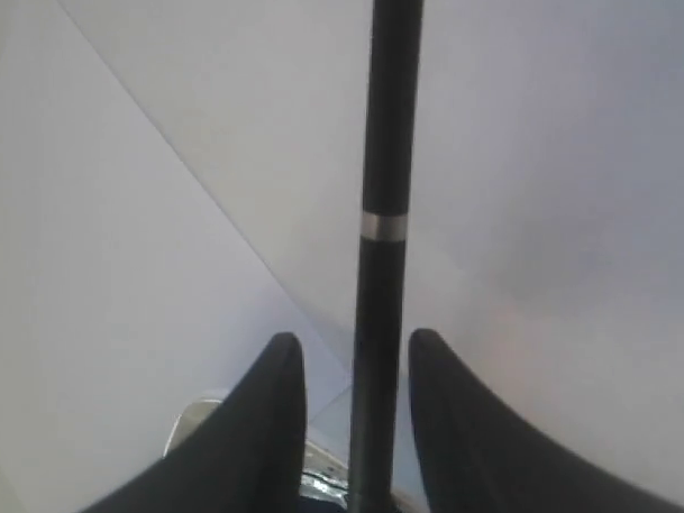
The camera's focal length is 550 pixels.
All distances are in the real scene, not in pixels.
[INFO] point (537, 362) to point (210, 25) dist: 13.5 centimetres.
[INFO] point (373, 345) to point (625, 27) dist: 8.1 centimetres.
[INFO] point (498, 49)/point (33, 290) closer to camera: Point (498, 49).
[INFO] foreground pick, point (144, 505) vs point (625, 27): Point (144, 505).
[INFO] which farther point (537, 362) vs point (210, 25): Point (210, 25).
